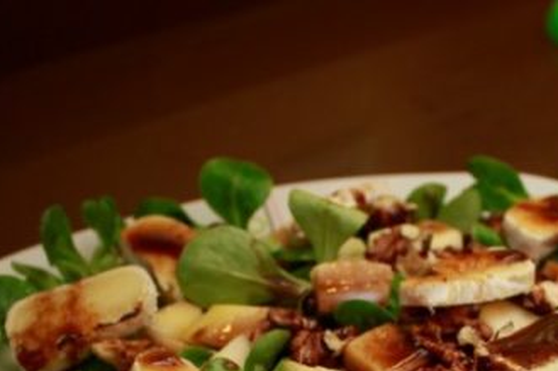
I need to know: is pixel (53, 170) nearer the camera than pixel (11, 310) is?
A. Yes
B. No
B.
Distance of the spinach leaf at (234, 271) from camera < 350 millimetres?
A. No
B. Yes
A.
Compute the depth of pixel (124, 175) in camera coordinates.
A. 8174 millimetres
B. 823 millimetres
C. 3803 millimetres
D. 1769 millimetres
B.
